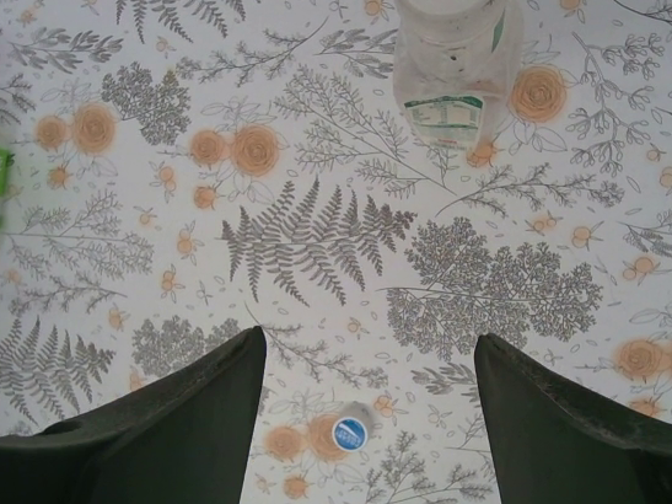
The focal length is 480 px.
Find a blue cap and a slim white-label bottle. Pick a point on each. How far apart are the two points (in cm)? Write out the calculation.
Blue cap: at (350, 432), depth ≈ 37.3 cm
Slim white-label bottle: at (456, 59), depth ≈ 19.1 cm
Offset across the image ≈ 21.2 cm
Depth offset = 37.3 − 19.1 = 18.2 cm
Total distance = √(offset across the image² + depth offset²) = √(21.2² + 18.2²) = 27.9 cm
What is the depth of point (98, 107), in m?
0.40
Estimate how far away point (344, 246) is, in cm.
37.6
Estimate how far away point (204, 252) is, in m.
0.40
